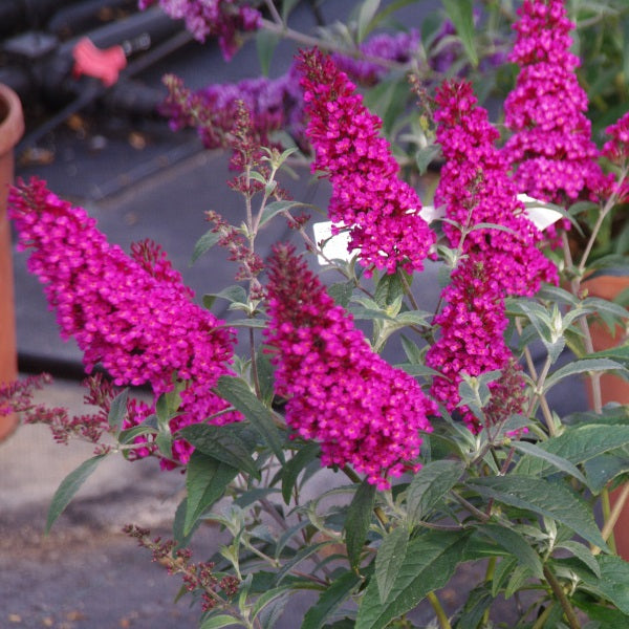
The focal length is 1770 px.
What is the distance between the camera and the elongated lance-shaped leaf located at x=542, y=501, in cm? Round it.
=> About 99cm
